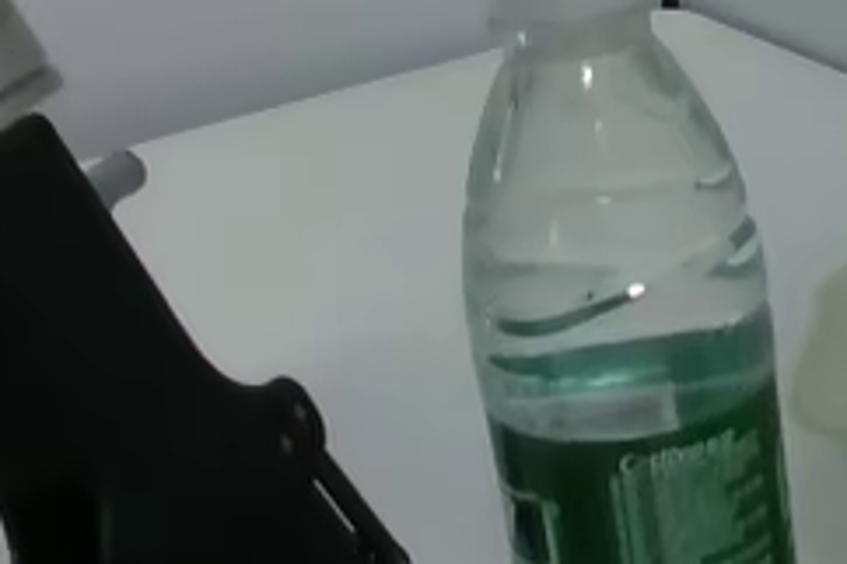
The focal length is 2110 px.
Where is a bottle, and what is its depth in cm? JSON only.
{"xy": [621, 313], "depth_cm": 39.6}
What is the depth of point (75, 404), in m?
0.370
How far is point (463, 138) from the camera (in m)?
0.840
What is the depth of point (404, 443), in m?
0.603
